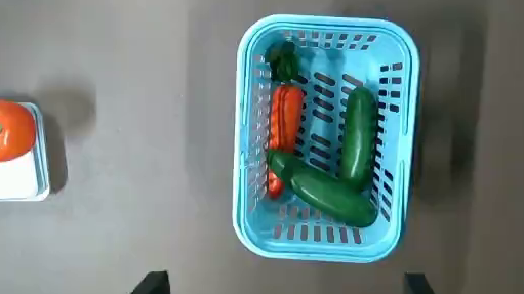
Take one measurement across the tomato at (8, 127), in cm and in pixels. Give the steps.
Actual size ≈ 7.8 cm
Edge pixels: (8, 101), (8, 160)
Apparent size = 160 - 101 = 59 px
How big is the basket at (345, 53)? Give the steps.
Actual size ≈ 27.0 cm
Edge pixels: (318, 259), (331, 18)
Apparent size = √((331 - 318)² + (259 - 18)²) = 241 px
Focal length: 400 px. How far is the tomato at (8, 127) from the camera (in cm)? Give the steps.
Depth = focal length × actual size / apparent size = 400 × 7.8 / 59 = 52.9 cm
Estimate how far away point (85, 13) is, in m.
0.575
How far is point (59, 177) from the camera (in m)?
0.608
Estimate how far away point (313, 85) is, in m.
0.583
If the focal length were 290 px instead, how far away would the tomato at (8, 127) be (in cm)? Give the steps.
Depth = focal length × actual size / apparent size = 290 × 7.8 / 59 = 38.3 cm
